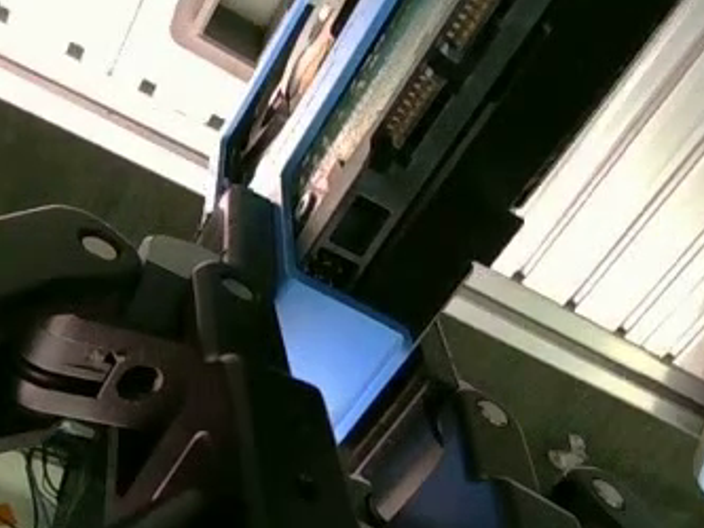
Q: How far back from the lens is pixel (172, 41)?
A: 42.5 cm
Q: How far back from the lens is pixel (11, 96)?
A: 42.3 cm
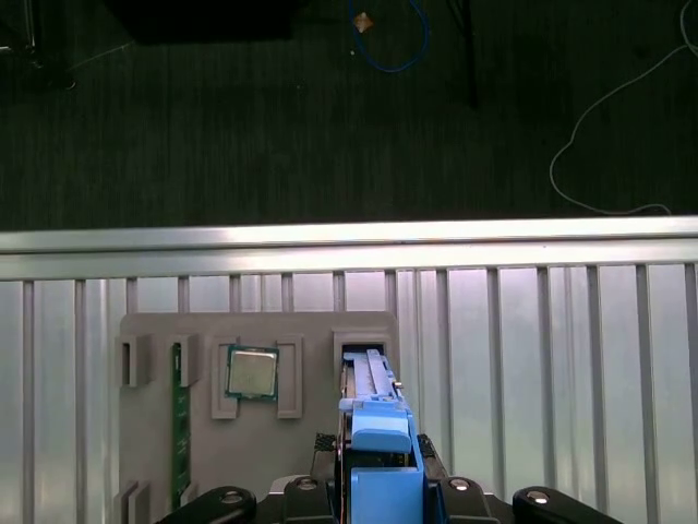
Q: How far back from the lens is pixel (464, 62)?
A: 117.9 cm
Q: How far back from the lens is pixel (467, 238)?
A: 33.4 cm
